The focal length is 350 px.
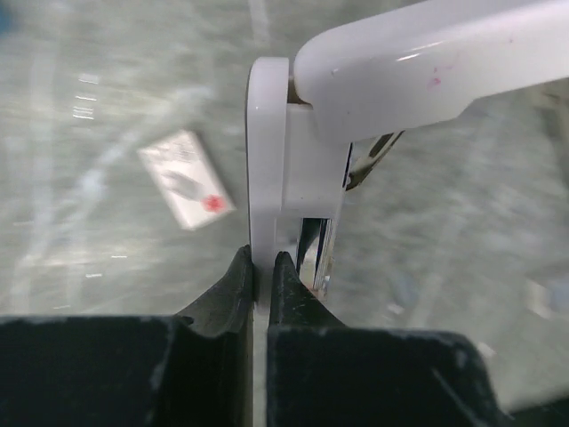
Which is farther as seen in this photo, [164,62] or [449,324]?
[449,324]

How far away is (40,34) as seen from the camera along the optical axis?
7.32 inches

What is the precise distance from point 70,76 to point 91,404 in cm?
21.5

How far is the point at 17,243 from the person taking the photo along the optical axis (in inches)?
8.19

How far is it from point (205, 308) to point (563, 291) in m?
0.358

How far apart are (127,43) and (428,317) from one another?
0.291m

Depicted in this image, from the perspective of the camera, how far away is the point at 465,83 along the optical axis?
0.076 m

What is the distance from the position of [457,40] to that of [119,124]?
18.9 cm

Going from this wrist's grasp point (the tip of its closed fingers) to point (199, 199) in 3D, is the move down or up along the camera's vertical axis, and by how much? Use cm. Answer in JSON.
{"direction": "up", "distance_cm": 2.7}

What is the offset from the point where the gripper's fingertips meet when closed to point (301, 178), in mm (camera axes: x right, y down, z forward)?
(11, -28, -50)

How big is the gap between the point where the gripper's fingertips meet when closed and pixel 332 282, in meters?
0.123

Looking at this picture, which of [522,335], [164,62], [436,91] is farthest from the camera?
[522,335]

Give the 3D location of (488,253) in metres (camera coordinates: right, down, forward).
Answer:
(0.169, 0.031, 0.284)

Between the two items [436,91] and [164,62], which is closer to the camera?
[436,91]

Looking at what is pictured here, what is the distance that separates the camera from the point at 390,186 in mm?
251

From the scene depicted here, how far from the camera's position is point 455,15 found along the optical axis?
0.244 ft

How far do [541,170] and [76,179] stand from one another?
338 millimetres

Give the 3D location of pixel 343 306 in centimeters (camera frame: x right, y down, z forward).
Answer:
(4.6, 6.9, 26.7)

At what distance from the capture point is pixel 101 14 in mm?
189

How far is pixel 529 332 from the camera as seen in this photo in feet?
1.034

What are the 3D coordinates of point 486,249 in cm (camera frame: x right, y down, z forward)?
(16.7, 2.8, 28.3)

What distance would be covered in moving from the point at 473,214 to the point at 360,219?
96mm

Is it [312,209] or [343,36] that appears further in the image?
[312,209]

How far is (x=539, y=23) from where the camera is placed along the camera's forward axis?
6.8 cm

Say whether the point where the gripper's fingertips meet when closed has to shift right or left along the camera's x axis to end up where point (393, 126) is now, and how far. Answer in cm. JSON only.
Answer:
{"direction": "right", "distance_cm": 3.3}

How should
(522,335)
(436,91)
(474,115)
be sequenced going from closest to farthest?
(436,91)
(474,115)
(522,335)

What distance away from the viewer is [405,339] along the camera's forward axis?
33 mm
